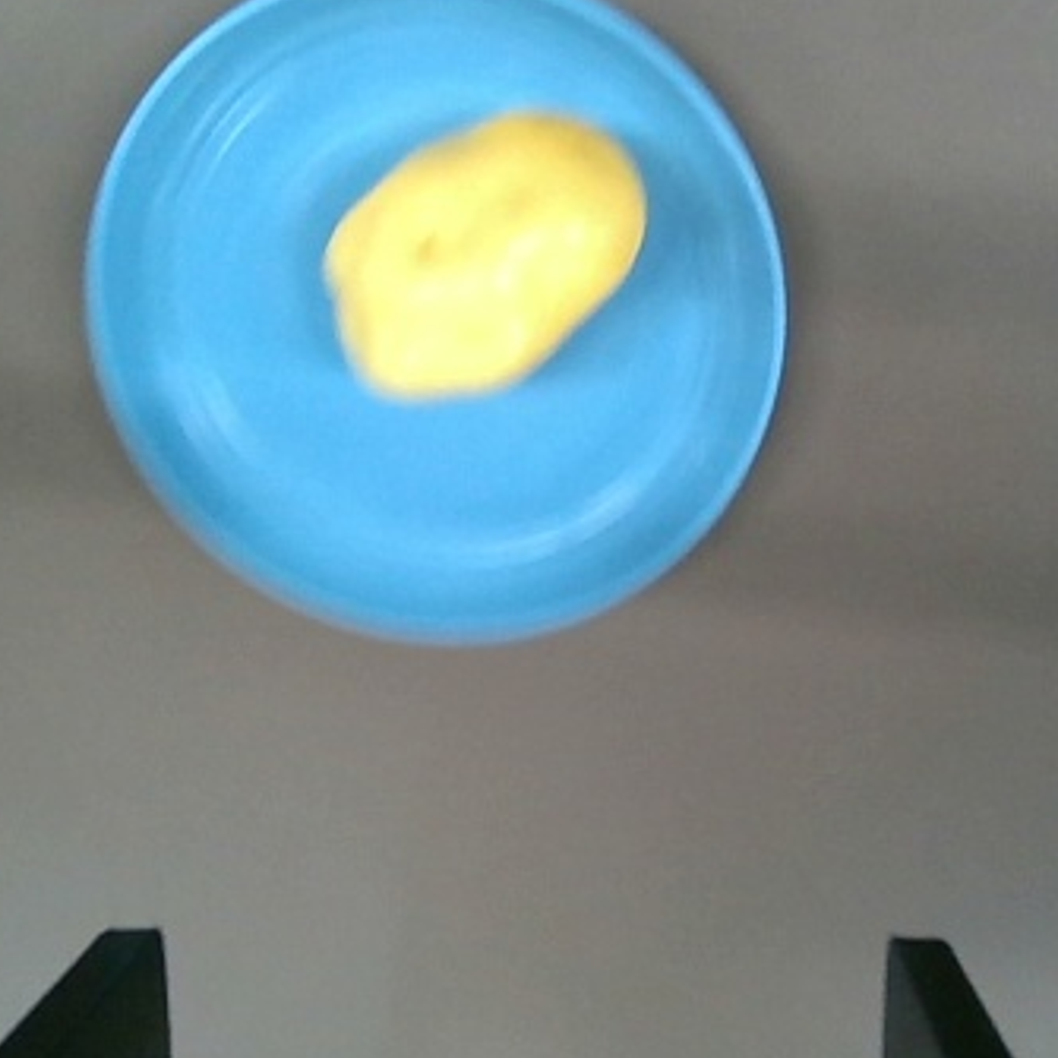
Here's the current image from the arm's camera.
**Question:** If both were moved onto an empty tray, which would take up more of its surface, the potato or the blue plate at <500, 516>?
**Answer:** the blue plate

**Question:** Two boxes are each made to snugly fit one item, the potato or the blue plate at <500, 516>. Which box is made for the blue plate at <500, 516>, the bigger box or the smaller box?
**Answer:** the bigger box

